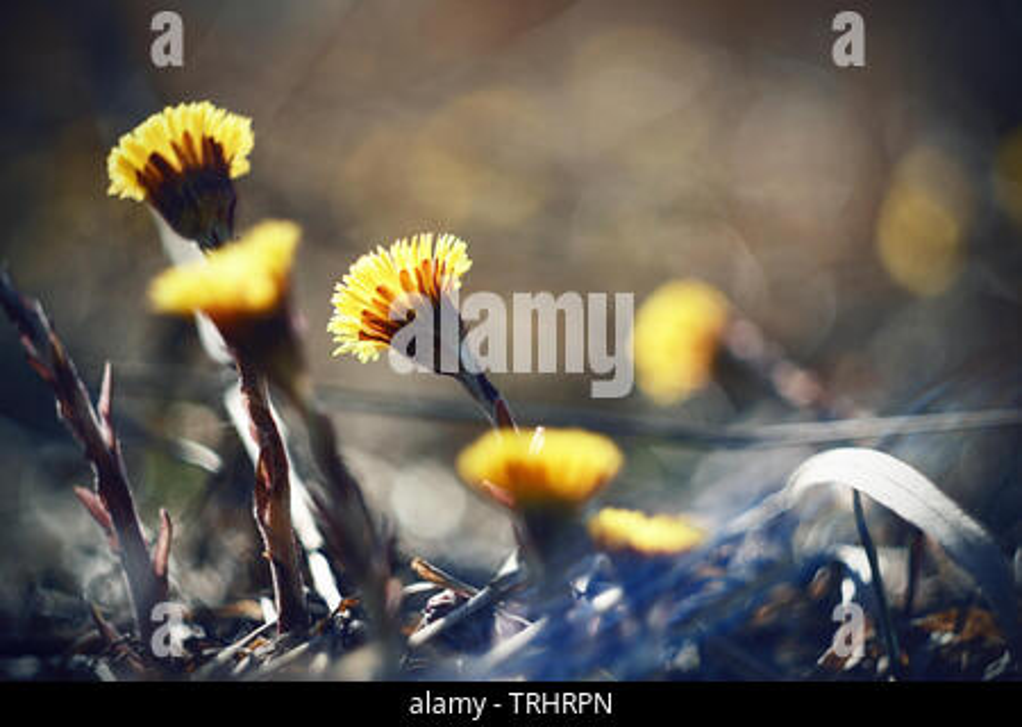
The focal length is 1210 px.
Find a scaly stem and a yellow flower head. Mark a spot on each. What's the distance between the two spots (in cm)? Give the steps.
Scaly stem: pixel (273, 503), depth: about 19.3 cm
Yellow flower head: pixel (541, 466), depth: about 18.3 cm
Difference in the image plane: about 4.3 cm
Depth difference = 19.3 - 18.3 = 1.0 cm
Distance = sqrt(difference in the image plane^2 + depth difference^2) = sqrt(4.3^2 + 1.0^2) = 4.4 cm
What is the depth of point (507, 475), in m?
0.183
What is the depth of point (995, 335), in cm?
28.8
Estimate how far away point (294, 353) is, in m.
0.177
